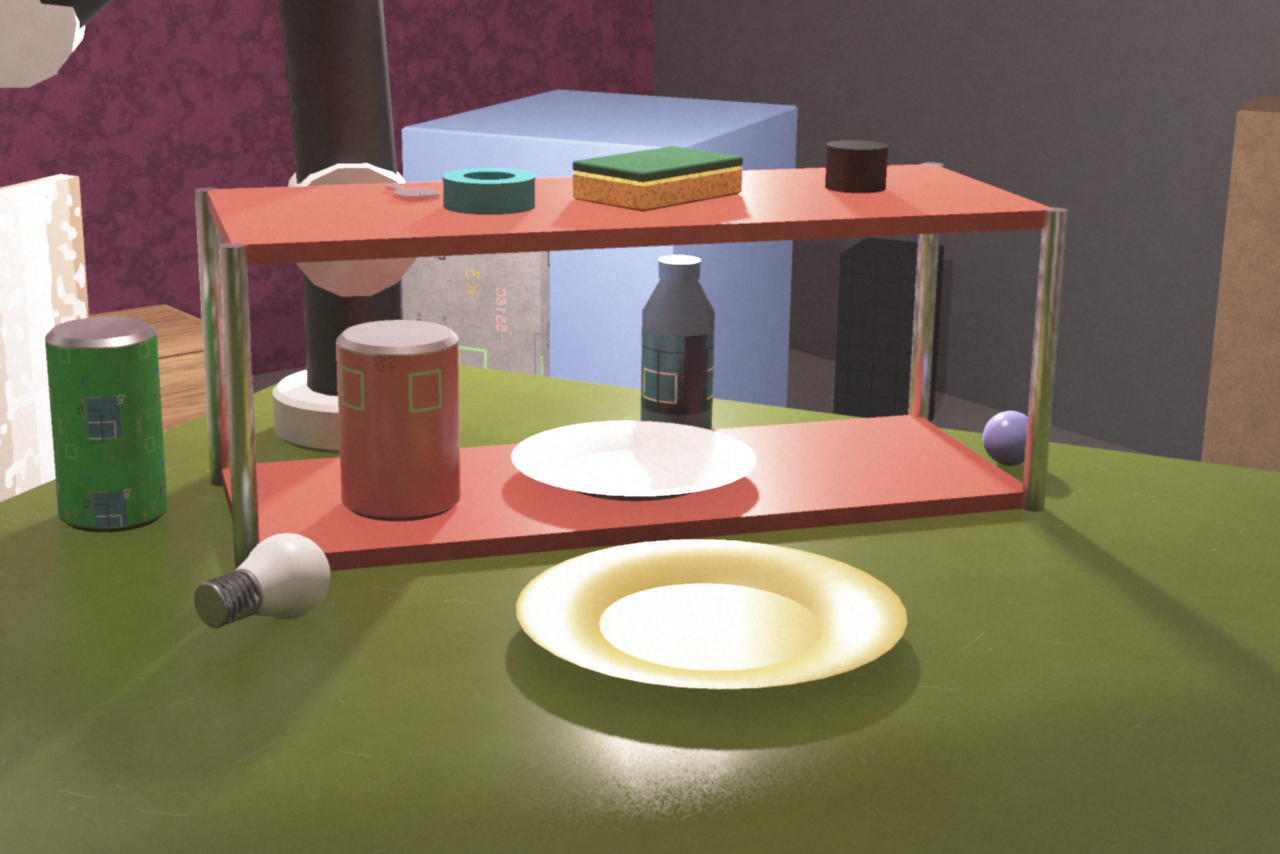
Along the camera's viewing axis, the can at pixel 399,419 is 1.15 metres out.
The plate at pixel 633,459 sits 1.29 metres from the camera.
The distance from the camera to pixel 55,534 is 1.18 metres.
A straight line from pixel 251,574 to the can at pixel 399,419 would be 0.16 metres long.
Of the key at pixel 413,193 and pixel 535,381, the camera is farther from pixel 535,381.
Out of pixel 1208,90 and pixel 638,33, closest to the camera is pixel 1208,90.
